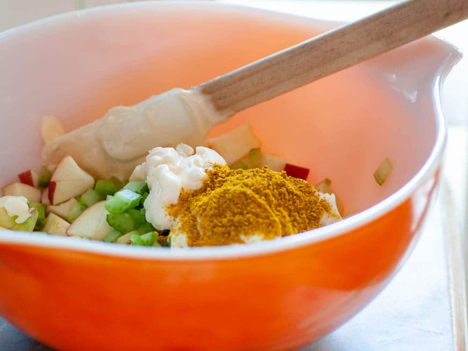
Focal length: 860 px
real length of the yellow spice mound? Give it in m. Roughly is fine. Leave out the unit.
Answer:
0.07
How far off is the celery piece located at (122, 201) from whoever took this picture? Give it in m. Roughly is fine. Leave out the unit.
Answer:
0.40
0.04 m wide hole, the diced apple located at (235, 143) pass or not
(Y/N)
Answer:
Y
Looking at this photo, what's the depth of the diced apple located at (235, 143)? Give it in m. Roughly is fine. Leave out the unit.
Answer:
0.47
